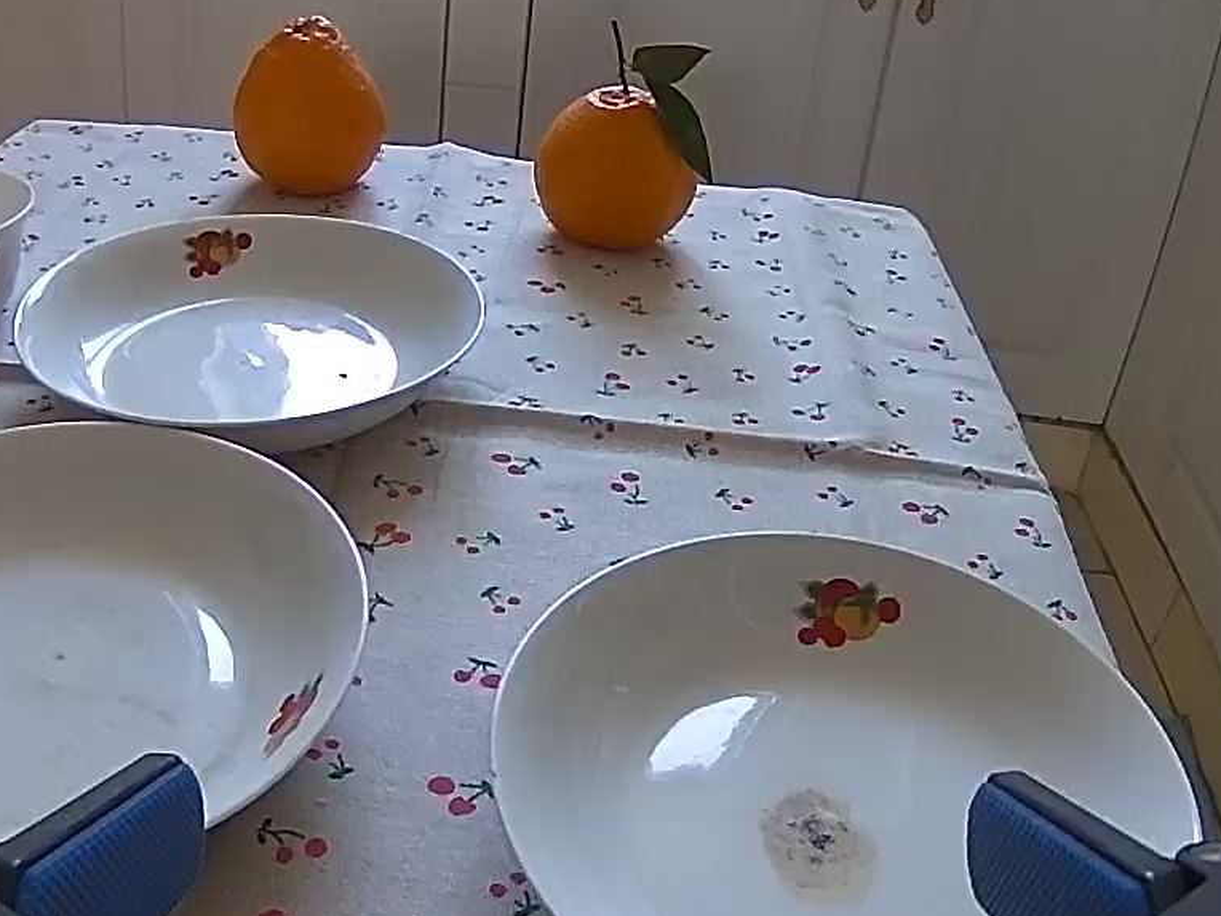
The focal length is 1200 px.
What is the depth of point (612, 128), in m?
0.555
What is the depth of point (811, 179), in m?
1.262
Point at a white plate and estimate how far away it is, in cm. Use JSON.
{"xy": [21, 611], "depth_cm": 32.4}
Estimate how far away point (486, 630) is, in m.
0.353
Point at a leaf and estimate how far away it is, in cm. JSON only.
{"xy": [678, 112], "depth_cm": 55.2}
